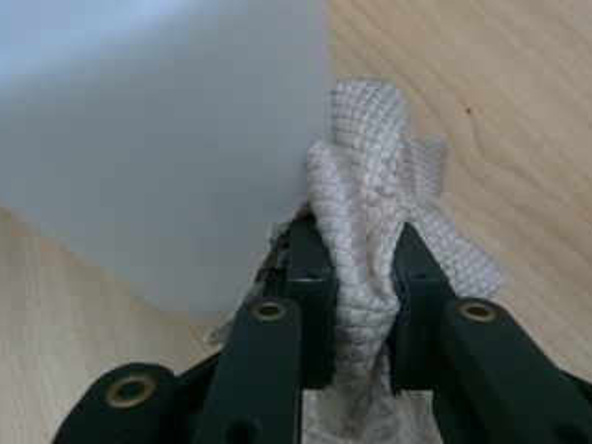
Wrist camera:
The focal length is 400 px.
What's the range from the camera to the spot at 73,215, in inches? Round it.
Around 3 in.
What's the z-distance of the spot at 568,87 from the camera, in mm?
179 mm, roughly.
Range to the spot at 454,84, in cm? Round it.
It's roughly 19 cm from the lens.
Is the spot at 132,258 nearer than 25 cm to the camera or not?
yes
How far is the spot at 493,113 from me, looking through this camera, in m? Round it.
It's about 0.18 m away.
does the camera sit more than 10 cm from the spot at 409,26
yes
